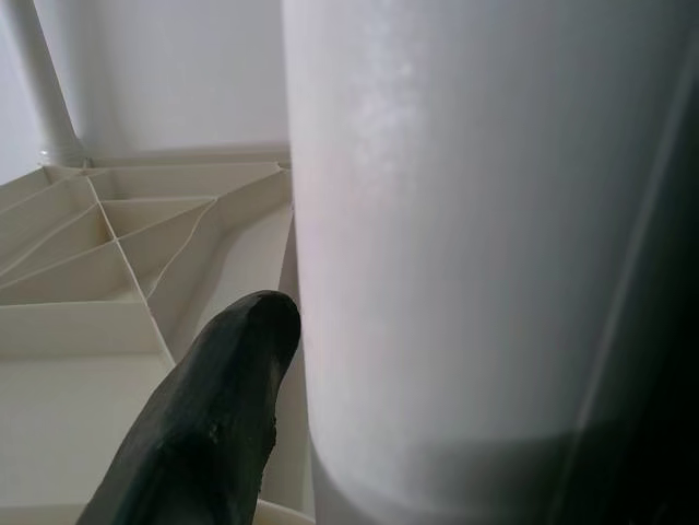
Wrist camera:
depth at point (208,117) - 479 mm
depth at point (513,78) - 49 mm
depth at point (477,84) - 51 mm
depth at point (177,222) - 308 mm
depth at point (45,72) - 448 mm
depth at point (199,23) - 442 mm
